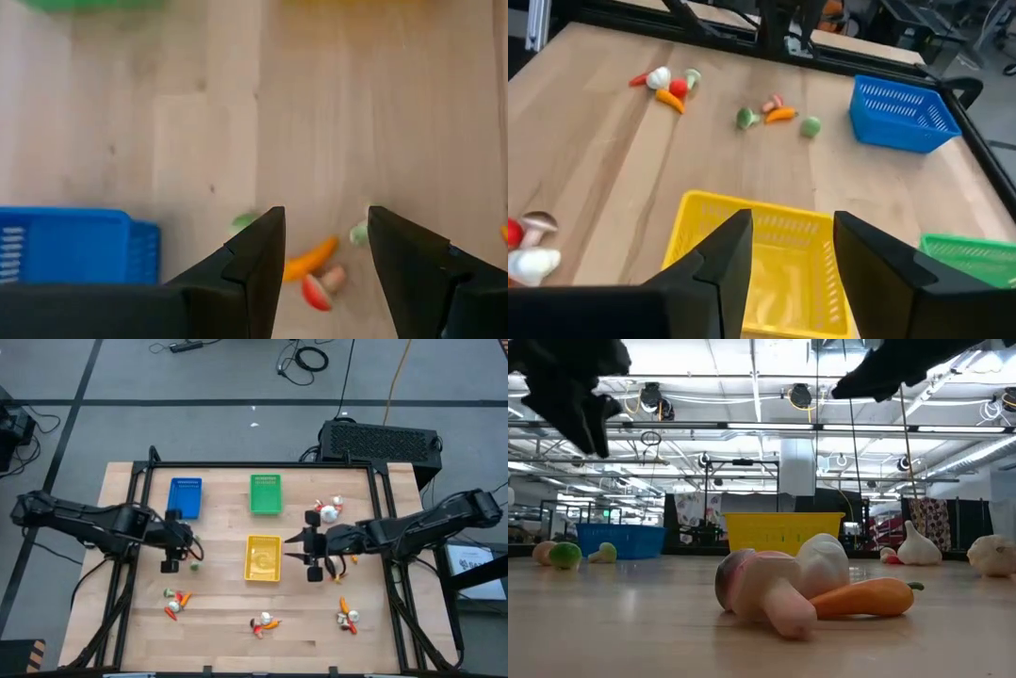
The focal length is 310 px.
Q1. Is the orange carrot at 312,259 positioned less than 20 centimetres from the arm's fingertips? True or false?
A1. True.

Q2. Please report the up or down distance, in the wrist camera image, between the gripper's pointing line and the red-capped mushroom at 317,289.
A2. Jog 9.4 centimetres down.

Q3. Still short of the red-capped mushroom at 317,289 after the jaws advance 3.3 centimetres straight ahead? True or false?
A3. True.

